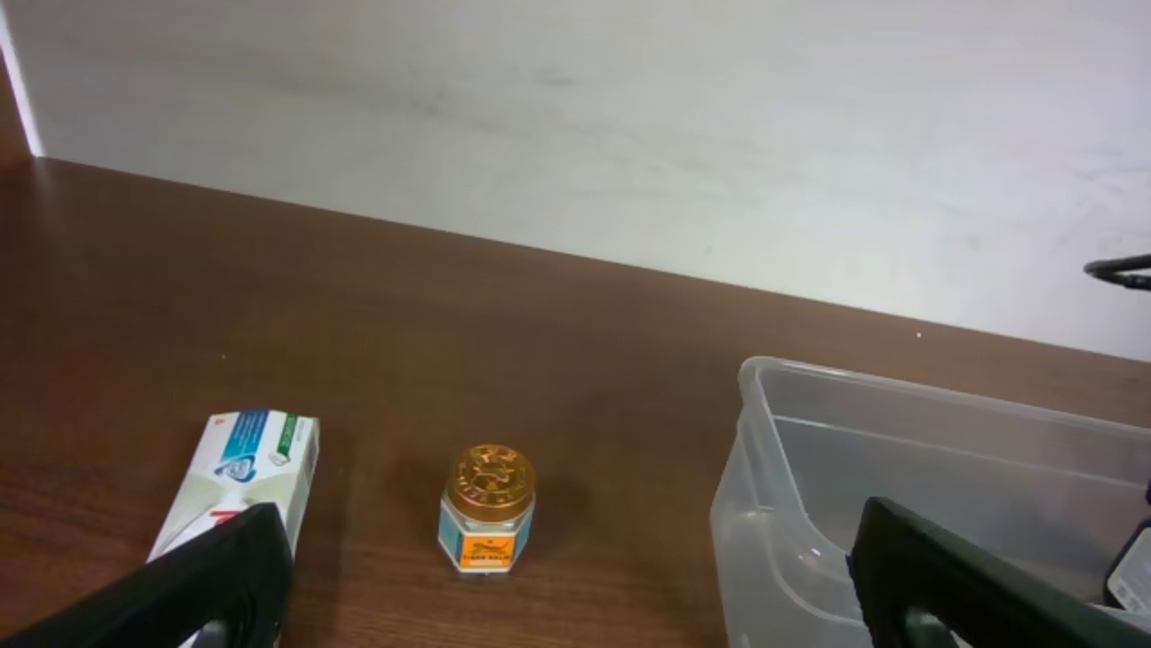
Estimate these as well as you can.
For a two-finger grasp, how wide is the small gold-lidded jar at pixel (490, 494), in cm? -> 4.1 centimeters
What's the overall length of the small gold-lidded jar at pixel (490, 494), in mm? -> 58 millimeters
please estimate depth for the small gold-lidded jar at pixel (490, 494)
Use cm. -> 25.5 centimeters
